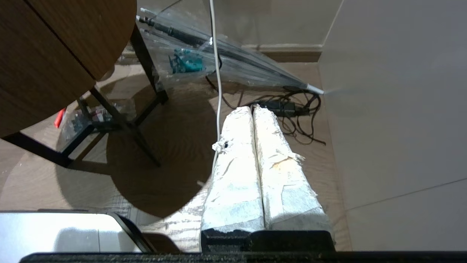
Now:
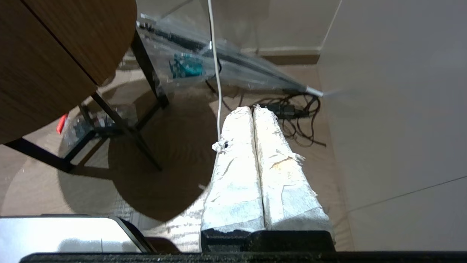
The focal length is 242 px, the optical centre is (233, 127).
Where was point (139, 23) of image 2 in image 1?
[138, 17]
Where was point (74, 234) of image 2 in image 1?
[71, 230]
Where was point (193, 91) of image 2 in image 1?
[193, 86]
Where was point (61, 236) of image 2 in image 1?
[57, 231]
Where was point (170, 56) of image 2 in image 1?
[170, 51]
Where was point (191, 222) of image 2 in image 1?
[189, 218]
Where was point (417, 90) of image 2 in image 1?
[419, 90]
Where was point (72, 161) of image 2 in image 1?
[70, 156]
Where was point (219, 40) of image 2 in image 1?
[219, 36]
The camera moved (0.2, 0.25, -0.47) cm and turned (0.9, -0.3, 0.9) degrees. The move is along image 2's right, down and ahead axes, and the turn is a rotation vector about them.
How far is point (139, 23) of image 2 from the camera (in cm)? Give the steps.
Match in image 1: (138, 17)
Lens distortion: small
Without the rotation = (138, 17) rotated by (-0.9, 0.3, -0.9) degrees = (138, 23)
Shift in x = 138 - 139 = -1 px, too small to triangulate
Estimated depth ≈ 69.7 cm
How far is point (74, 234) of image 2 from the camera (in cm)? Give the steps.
Match in image 1: (71, 230)
Lens distortion: small
Without the rotation = (71, 230) rotated by (-0.9, 0.3, -0.9) degrees = (73, 237)
Shift in y = 237 - 234 = 3 px, too small to triangulate
Estimated depth ≈ 41.0 cm
